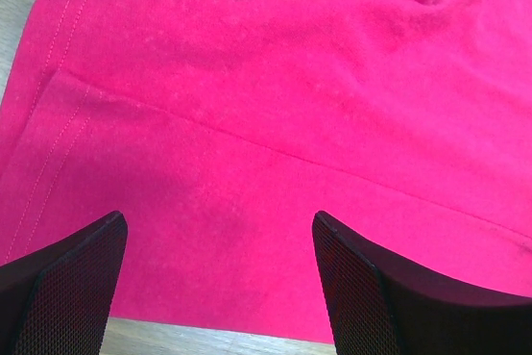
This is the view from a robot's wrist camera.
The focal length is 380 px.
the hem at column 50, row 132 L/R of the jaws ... left
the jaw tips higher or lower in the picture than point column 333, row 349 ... higher
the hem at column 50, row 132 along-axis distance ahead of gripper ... 5.2 centimetres
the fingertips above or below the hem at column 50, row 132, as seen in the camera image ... below
